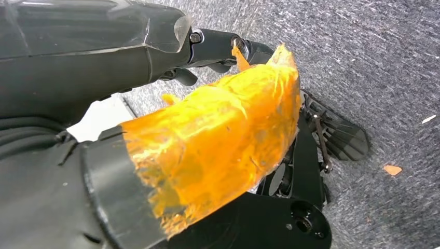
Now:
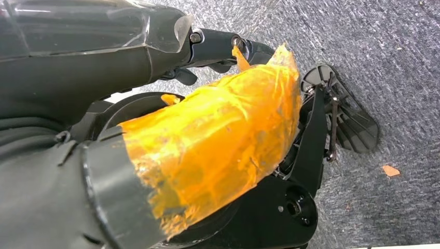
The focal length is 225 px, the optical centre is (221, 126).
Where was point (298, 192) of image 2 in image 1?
[303, 207]
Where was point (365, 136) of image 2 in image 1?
[355, 143]
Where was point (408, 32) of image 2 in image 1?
[354, 45]
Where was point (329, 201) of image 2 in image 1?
[348, 219]
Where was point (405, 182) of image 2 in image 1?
[411, 177]
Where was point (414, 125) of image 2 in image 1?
[394, 120]
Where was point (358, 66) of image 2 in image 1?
[326, 83]
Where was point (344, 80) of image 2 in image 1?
[319, 98]
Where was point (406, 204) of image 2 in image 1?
[421, 199]
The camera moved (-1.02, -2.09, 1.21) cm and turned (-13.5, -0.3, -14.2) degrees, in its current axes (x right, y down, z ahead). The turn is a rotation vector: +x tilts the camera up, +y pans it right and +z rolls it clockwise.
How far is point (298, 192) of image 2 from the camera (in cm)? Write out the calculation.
Same point in image 1: (303, 207)
Lens distortion: small
Without the rotation = (303, 207) rotated by (13.5, 0.3, 14.2) degrees = (284, 168)
Disparity in y = 168 - 192 = -24 px
Pixels from centre = 168 - 126 = 42 px
Depth = (focal length * move down - pixels from centre * move ahead) / disparity = (225 * (-2.09) - 42 * 1.21) / (-24) = (-470.25 - 50.82) / (-24) = -521.07 / (-24) = 21.7 cm
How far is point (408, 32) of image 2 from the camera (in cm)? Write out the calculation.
Same point in image 1: (354, 45)
Lens distortion: small
Without the rotation = (354, 45) rotated by (13.5, 0.3, 14.2) degrees = (394, 20)
Disparity in x = 394 - 408 = -14 px
Pixels from centre = 394 - 221 = 173 px
Depth = (focal length * move right - pixels from centre * move ahead) / disparity = (225 * (-1.02) - 173 * 1.21) / (-14) = (-229.5 - 209.33) / (-14) = -438.83 / (-14) = 31.3 cm
